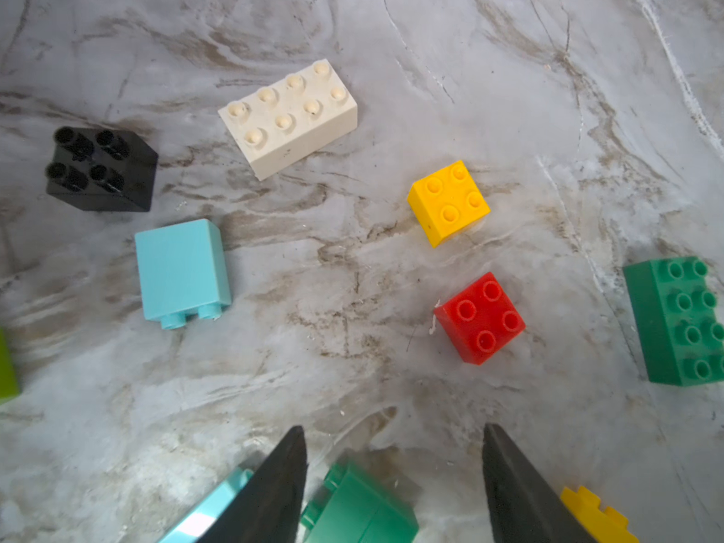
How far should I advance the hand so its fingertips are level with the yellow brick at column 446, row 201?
About 3.8 inches
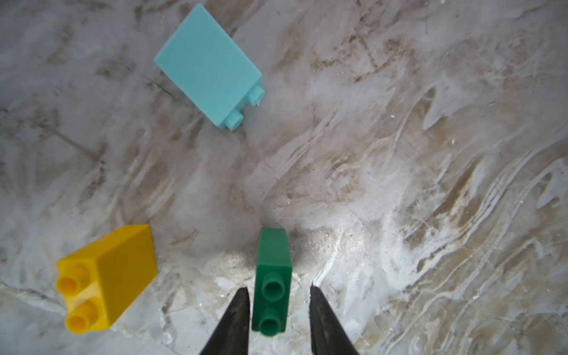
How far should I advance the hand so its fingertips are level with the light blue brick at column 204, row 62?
About 1.8 inches
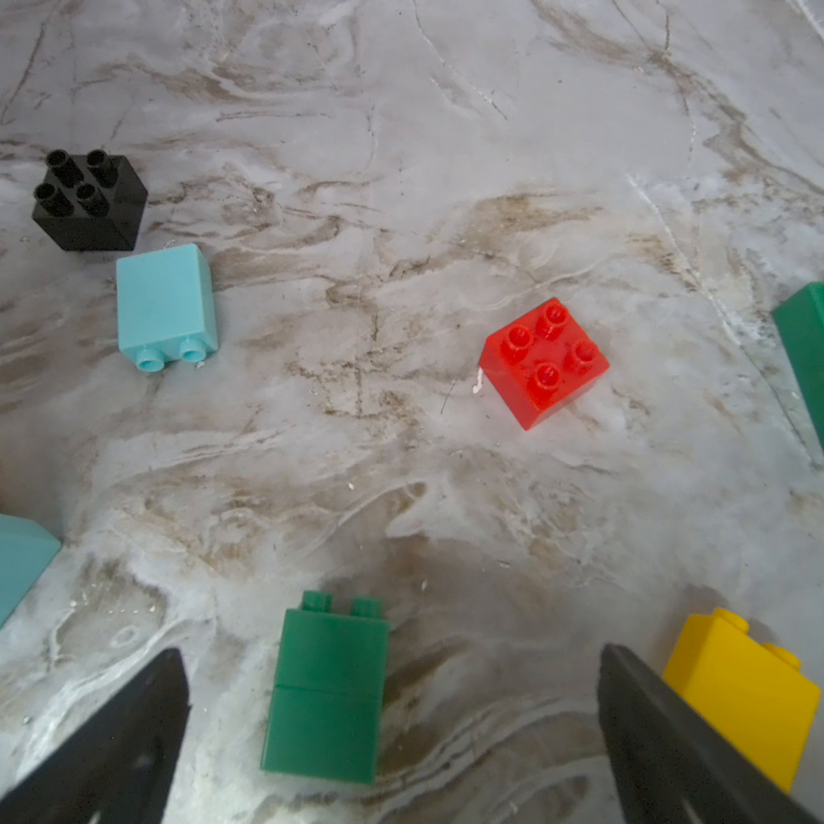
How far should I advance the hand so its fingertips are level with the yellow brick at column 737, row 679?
About 1.0 inches
